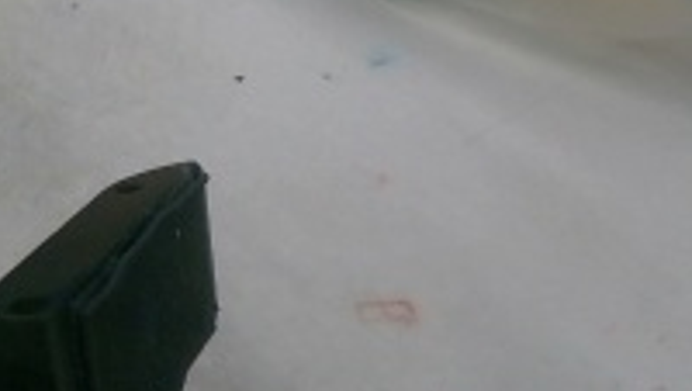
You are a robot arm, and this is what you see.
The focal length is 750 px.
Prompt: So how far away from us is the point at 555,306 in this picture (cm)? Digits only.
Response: 18.5

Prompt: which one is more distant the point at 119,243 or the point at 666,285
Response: point at 666,285

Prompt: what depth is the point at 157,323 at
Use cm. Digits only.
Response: 8.7

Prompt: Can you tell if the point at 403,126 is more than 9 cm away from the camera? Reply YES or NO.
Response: YES

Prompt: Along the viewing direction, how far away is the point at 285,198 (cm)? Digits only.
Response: 19.9

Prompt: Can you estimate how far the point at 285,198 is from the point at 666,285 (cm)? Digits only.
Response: 10.4

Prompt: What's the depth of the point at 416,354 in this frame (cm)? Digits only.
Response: 16.9

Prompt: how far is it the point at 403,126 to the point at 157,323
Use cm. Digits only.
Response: 15.1

